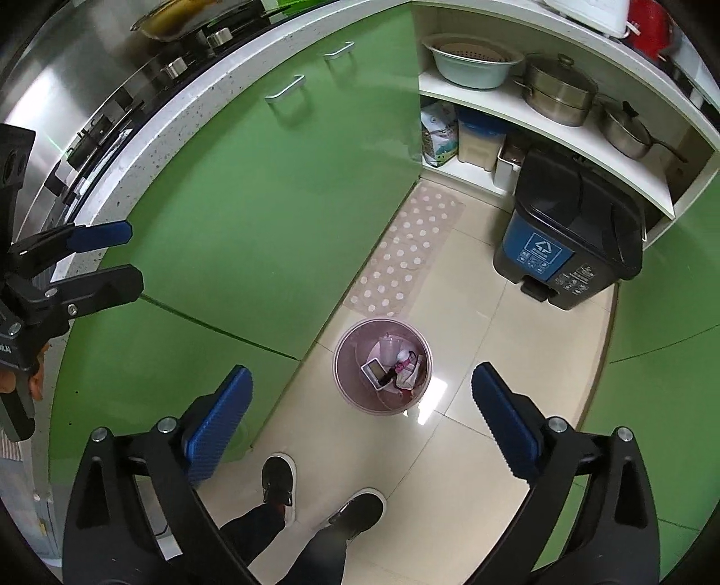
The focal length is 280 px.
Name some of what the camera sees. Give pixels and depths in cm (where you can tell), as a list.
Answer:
- small pink wastebasket [347, 383]: 61.3 cm
- dark pedal bin [567, 234]: 49.7 cm
- pink dotted mat [405, 252]: 95.3 cm
- green cabinet doors [252, 216]: 40.0 cm
- tiled floor [473, 428]: 71.2 cm
- clear plastic cup [389, 349]

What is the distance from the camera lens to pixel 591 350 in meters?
0.700

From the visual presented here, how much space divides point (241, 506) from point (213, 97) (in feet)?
3.835

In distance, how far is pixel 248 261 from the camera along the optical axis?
1.439 ft

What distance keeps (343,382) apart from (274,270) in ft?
0.945

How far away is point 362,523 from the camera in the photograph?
622mm

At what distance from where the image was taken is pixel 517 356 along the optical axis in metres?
0.762

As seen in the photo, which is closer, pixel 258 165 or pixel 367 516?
pixel 258 165

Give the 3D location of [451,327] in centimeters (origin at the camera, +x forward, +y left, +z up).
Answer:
(83.7, -28.9, -11.3)

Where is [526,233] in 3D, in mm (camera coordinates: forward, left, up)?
(610, -427, 149)

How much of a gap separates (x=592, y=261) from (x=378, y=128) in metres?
0.622

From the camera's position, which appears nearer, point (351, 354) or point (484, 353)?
point (351, 354)

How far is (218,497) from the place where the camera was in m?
0.750

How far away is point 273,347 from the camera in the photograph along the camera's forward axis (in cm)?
64.1

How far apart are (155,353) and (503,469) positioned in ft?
3.051

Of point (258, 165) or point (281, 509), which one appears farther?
point (281, 509)

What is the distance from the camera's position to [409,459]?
713 millimetres

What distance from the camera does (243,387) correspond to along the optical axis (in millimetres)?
98
